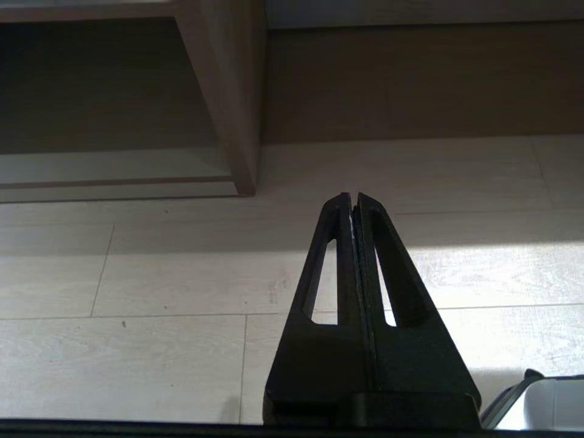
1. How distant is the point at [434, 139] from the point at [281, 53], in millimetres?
458 millimetres
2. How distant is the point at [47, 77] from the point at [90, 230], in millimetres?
399 millimetres
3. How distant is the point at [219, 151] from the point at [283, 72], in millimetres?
331 millimetres
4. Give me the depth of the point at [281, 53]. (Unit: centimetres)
103 centimetres
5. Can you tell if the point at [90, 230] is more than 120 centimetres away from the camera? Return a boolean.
False
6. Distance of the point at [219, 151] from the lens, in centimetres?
81 centimetres
